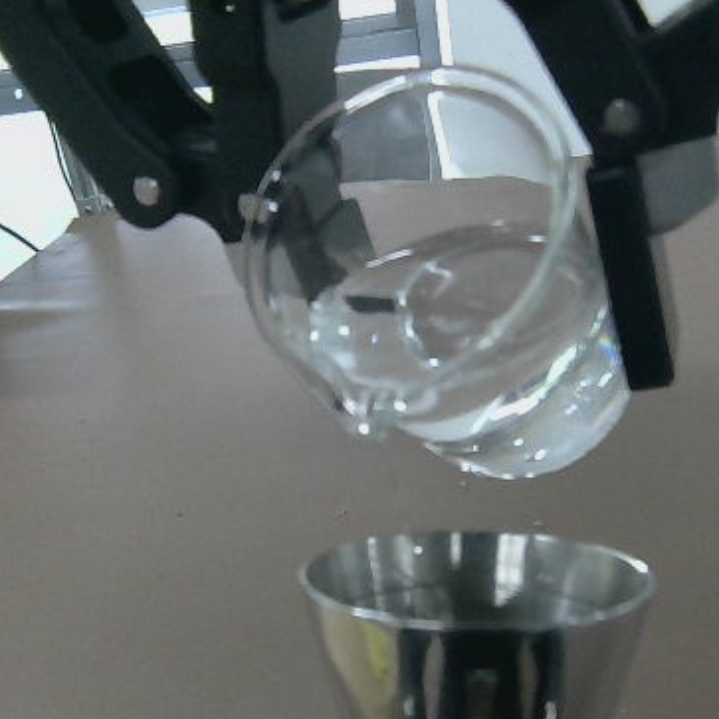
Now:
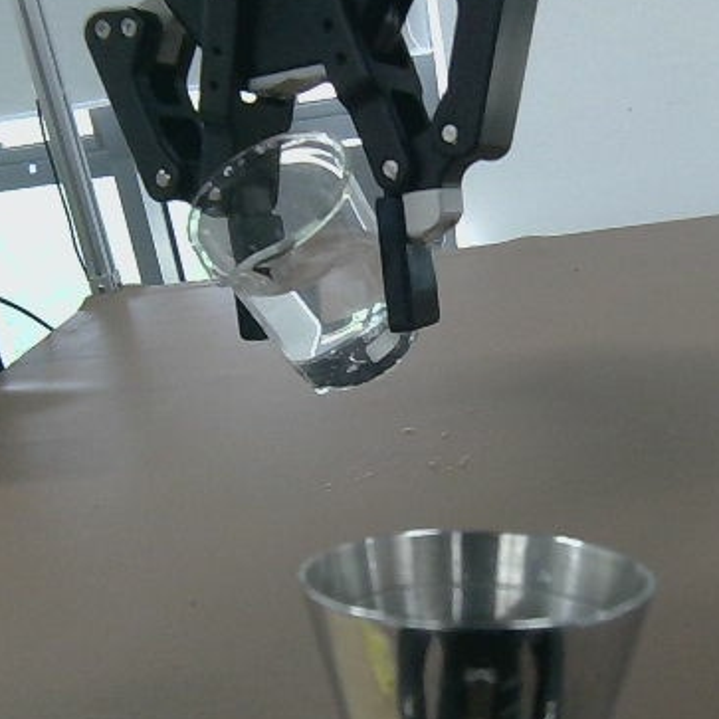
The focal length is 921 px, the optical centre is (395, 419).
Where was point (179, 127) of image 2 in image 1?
moved
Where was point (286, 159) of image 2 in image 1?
moved
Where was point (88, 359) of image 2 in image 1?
[74, 279]
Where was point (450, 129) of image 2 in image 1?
moved
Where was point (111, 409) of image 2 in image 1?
[99, 328]
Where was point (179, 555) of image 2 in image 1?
[166, 470]
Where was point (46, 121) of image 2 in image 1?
hidden
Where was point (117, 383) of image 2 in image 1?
[105, 303]
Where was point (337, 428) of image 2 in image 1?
hidden
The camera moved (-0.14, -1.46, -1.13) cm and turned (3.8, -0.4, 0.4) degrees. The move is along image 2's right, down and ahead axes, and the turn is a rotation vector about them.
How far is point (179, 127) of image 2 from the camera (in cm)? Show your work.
In image 1: it moved, so can't triangulate
Estimated depth ≈ 29.3 cm
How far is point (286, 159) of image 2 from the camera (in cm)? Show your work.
In image 1: it moved, so can't triangulate
Estimated depth ≈ 26.4 cm
